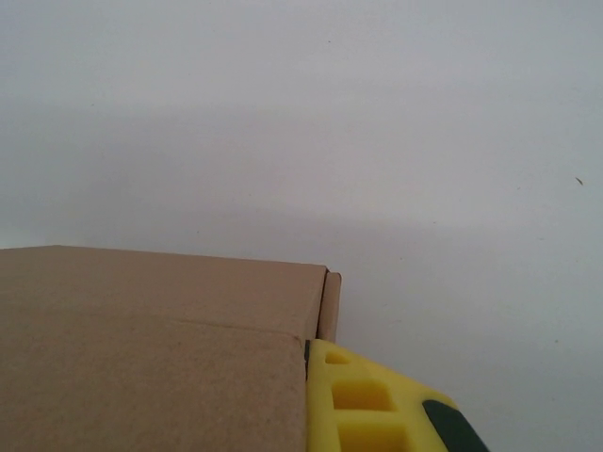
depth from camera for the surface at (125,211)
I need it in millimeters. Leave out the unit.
233
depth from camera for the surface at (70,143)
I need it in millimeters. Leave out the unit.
268
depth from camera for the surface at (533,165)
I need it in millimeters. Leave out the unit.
227
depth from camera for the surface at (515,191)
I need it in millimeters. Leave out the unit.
218
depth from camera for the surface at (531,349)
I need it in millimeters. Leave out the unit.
173
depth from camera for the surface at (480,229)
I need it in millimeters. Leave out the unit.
207
